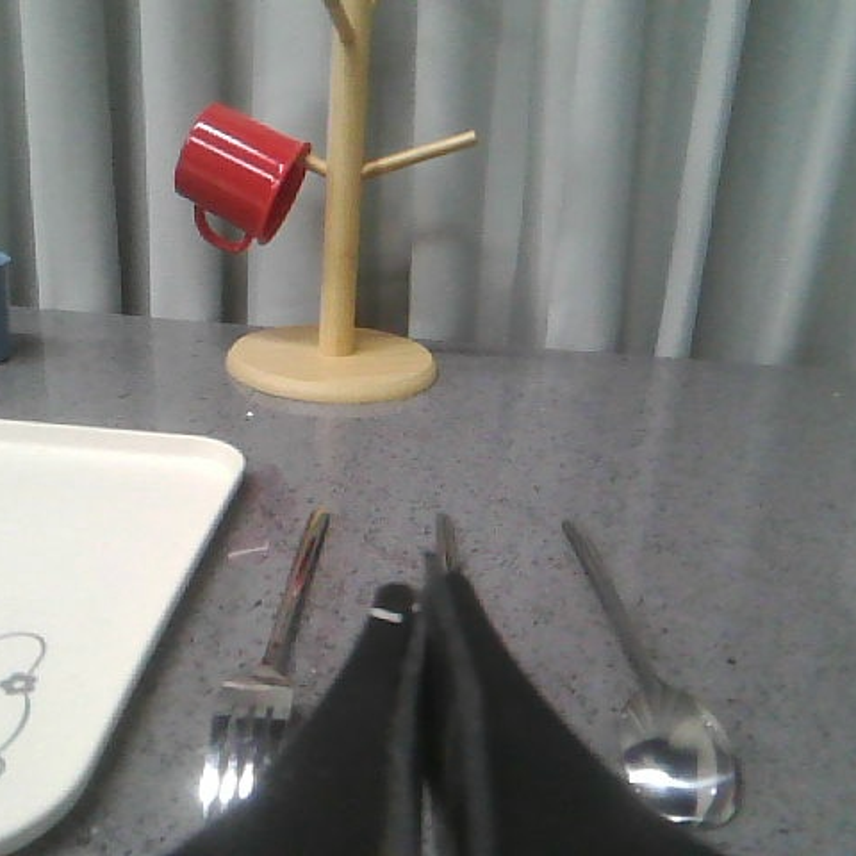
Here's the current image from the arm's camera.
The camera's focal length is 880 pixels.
- Self-check: in my camera frame, up or down to aim at the metal utensil @ (680, 765)?
= down
- Side offset from my fingertips to the metal utensil @ (680, 765)? In centimetres, please. Round it. Leave out the unit. Count right as positive.
= 8
- How far to go forward till I'm level with the metal utensil @ (680, 765)? In centimetres, please. Round it. Leave out the unit.
= 12
